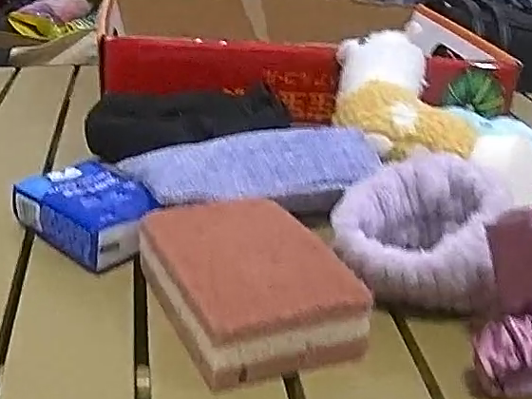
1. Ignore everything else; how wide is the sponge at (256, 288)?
81 millimetres
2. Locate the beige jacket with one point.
Not in the image
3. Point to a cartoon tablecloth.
Not in the image
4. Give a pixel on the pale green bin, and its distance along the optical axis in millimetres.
Not found
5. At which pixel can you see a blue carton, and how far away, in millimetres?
(78, 213), 345 millimetres
